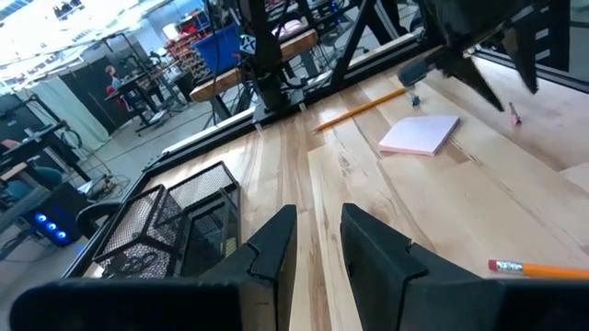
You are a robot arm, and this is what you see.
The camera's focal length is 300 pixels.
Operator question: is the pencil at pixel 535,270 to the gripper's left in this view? No.
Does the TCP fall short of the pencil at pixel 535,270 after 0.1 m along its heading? No.
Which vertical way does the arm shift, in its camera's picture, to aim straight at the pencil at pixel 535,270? down
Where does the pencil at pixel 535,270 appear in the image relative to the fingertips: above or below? Below.
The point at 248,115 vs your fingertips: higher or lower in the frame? Higher.
